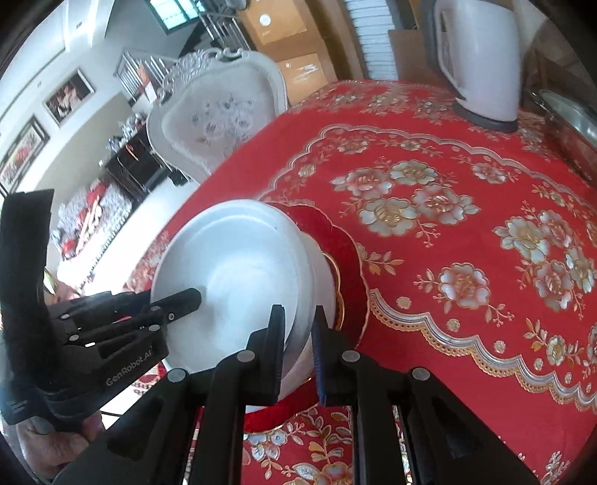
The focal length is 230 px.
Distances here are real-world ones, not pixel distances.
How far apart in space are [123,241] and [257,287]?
2.85 metres

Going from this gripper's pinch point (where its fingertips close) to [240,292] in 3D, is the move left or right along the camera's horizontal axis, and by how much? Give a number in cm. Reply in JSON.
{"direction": "left", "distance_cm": 4.6}

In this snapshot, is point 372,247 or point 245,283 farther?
point 372,247

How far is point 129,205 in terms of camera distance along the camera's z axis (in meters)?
2.44

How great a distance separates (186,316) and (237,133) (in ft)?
2.28

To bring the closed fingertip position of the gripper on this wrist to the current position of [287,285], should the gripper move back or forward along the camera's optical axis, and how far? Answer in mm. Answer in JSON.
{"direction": "forward", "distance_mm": 34}

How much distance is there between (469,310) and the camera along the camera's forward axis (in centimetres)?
14.3

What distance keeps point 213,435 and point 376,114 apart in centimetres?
45.4

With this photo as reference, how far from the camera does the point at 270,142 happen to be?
40.2cm

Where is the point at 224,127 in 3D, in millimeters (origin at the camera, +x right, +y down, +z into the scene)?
(-238, -416, 653)

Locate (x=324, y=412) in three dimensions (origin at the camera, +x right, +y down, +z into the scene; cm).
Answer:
(2.1, 12.0, 14.4)

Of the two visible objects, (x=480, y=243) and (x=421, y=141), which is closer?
(x=480, y=243)

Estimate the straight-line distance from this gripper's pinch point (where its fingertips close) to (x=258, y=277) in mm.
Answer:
61

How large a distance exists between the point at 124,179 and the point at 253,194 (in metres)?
3.03

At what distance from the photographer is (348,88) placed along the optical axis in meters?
0.47

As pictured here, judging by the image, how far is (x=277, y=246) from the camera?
15.7 centimetres

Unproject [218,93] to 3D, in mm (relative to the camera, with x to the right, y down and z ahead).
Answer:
(-250, -511, 572)

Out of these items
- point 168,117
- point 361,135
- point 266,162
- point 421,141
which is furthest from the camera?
point 168,117

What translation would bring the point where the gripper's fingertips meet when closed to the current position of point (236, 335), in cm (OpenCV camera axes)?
(-4.9, 2.8, 4.1)

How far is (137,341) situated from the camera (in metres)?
0.09

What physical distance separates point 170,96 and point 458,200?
788 mm

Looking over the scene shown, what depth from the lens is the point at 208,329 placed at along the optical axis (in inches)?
6.62

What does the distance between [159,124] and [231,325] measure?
27.86 inches

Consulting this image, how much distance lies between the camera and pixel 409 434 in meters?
0.05

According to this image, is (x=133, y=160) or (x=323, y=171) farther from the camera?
(x=133, y=160)

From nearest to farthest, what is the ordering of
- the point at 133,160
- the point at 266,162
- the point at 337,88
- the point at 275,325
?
1. the point at 275,325
2. the point at 266,162
3. the point at 337,88
4. the point at 133,160

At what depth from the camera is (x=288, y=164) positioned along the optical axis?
13.14 inches
